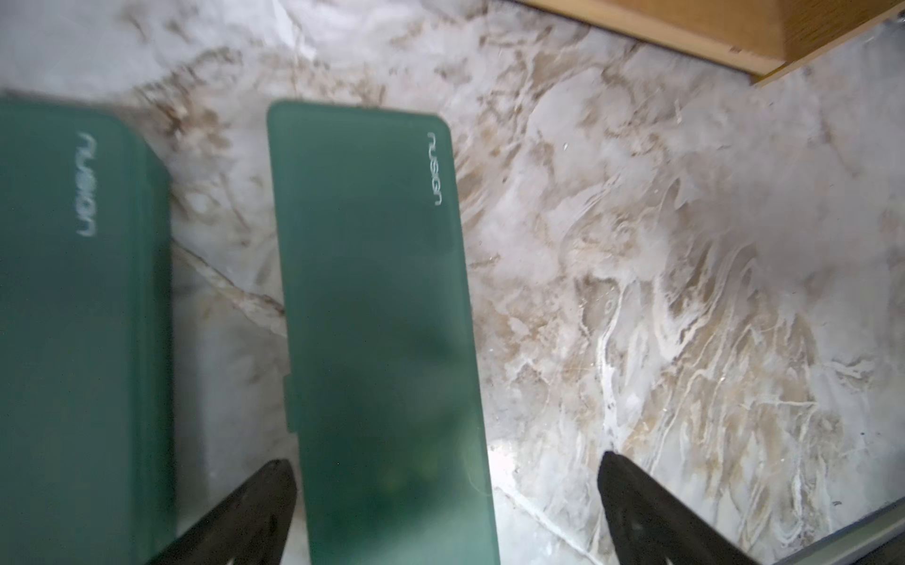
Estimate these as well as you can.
Taken left-right from the claw, the outer green case at (384, 418) is located 22 millimetres to the left.
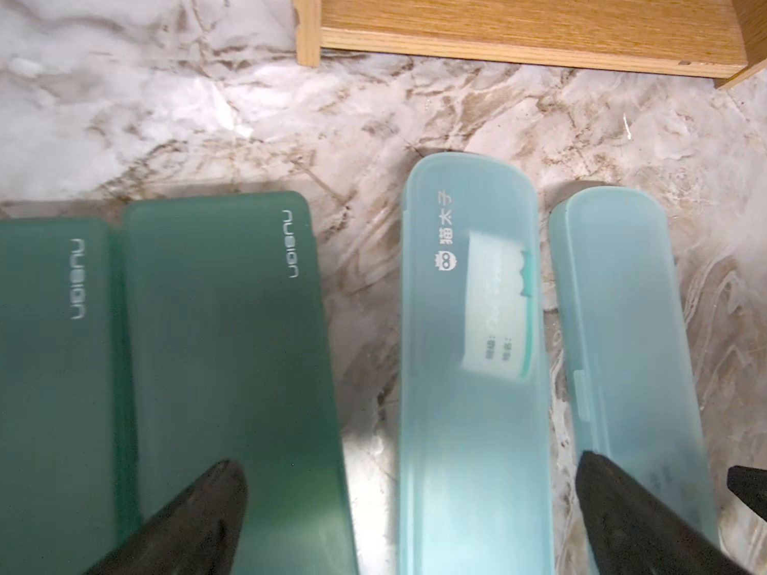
Taken left-right from the claw, the outer green case at (234, 387) is located 66 millimetres to the left.
